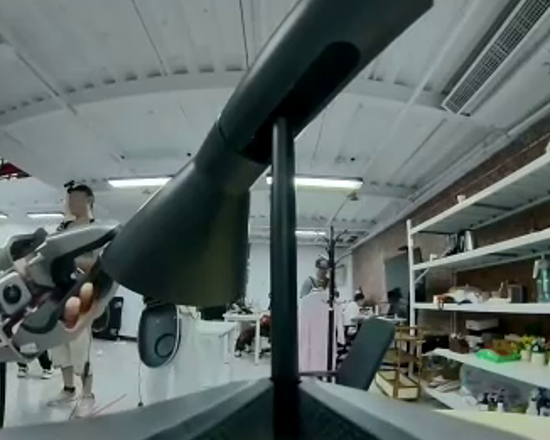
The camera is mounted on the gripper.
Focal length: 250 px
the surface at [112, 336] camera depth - 14 ft
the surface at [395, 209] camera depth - 14 ft
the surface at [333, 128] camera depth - 9 ft
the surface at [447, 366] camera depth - 6 ft
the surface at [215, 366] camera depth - 7 ft
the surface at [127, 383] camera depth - 7 ft
